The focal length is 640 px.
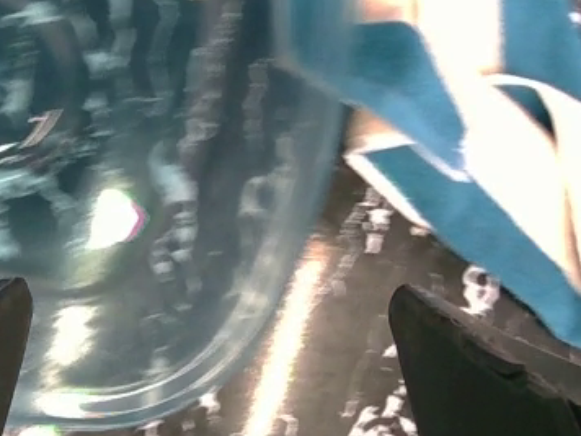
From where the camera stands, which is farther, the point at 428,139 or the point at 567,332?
the point at 567,332

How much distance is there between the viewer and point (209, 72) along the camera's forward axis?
1.053 ft

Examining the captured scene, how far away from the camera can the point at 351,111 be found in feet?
1.15

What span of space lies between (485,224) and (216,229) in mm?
175

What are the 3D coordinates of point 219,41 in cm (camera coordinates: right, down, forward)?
(-3.6, -9.0, 32.1)

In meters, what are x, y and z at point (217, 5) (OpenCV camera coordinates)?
(-0.037, -0.107, 0.318)

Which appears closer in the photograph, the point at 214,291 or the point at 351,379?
the point at 214,291

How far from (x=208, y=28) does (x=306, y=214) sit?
0.374 ft

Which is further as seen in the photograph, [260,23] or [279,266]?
[279,266]

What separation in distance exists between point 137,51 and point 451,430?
0.797 feet

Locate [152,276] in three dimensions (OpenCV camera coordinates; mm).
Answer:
(-71, 30, 323)

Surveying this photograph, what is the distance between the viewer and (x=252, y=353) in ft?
1.17

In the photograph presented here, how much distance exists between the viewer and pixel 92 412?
0.25 meters

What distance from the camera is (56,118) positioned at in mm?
289

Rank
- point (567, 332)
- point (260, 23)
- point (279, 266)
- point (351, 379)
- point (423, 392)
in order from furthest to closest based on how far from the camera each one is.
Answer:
point (567, 332)
point (351, 379)
point (279, 266)
point (260, 23)
point (423, 392)

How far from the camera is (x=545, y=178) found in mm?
402

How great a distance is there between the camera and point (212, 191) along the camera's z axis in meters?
0.33

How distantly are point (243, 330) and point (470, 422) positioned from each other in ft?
0.83

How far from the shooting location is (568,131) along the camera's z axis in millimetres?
385

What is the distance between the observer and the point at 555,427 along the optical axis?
0.268 feet

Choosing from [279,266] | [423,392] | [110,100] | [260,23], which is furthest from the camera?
[279,266]

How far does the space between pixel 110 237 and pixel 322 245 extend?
12.2 centimetres
